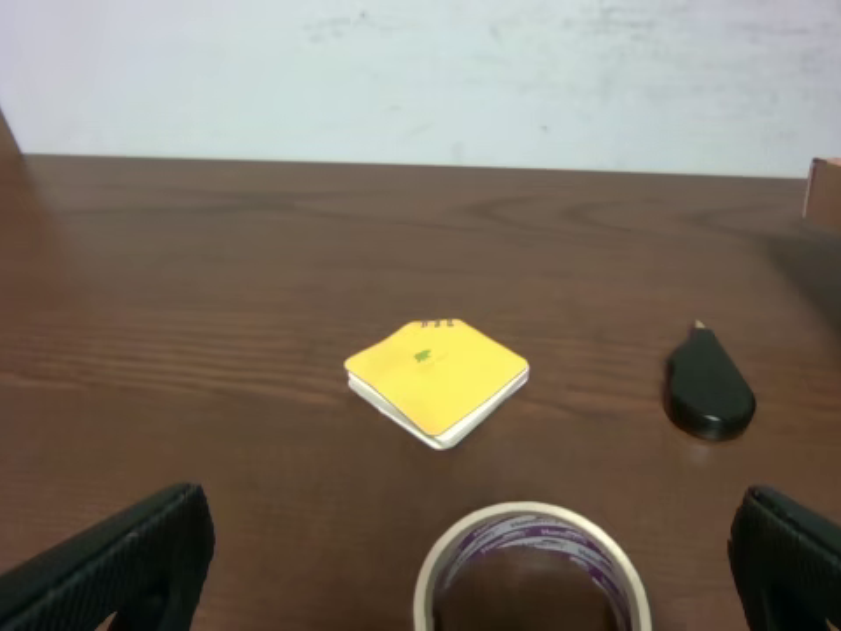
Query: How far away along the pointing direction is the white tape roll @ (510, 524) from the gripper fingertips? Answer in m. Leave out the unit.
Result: 0.115
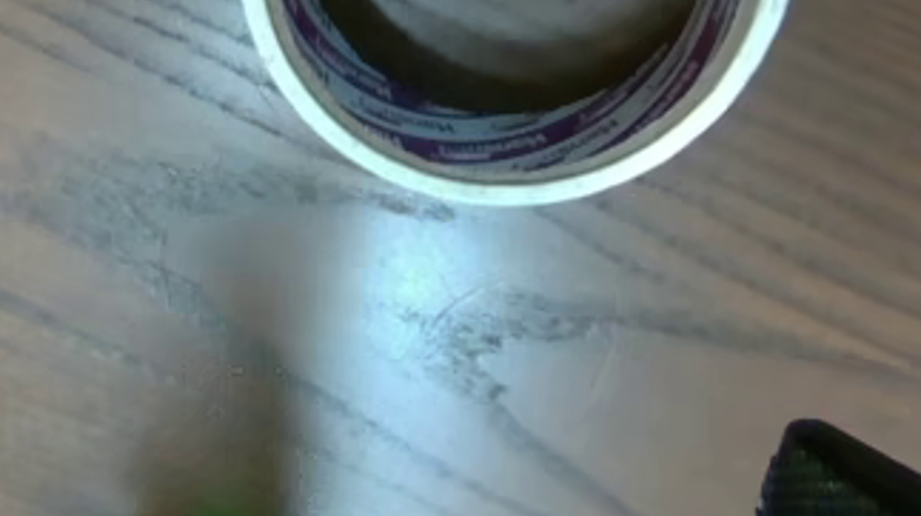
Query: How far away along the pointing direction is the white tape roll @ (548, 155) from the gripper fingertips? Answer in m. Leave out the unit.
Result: 0.083
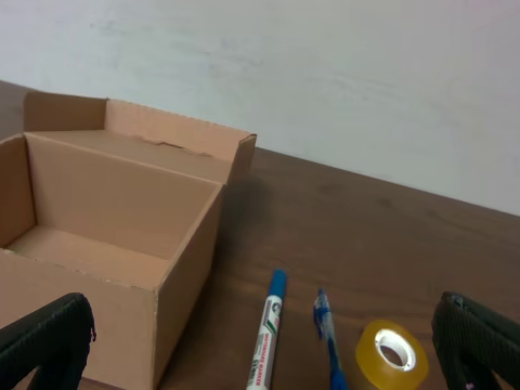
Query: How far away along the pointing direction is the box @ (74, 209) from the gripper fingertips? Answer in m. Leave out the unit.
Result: 0.228
